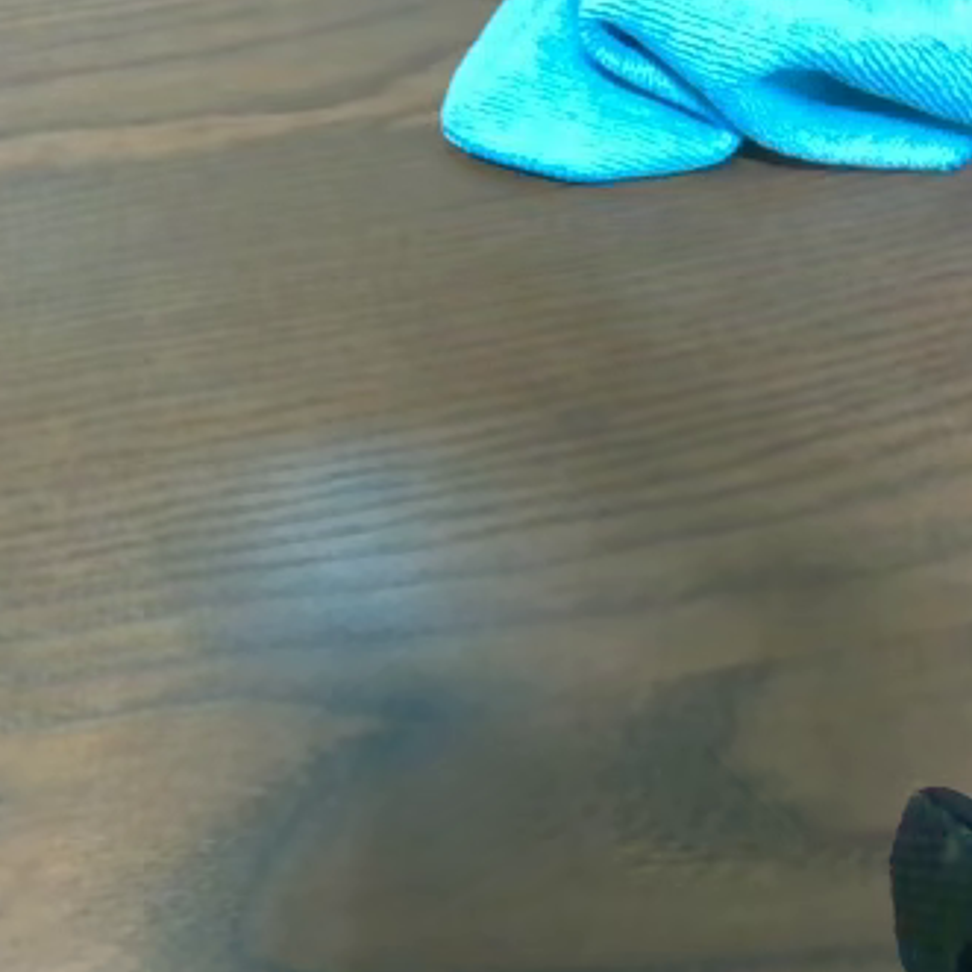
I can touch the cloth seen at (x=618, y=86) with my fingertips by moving 5 cm right, 7 cm up and 21 cm forward.
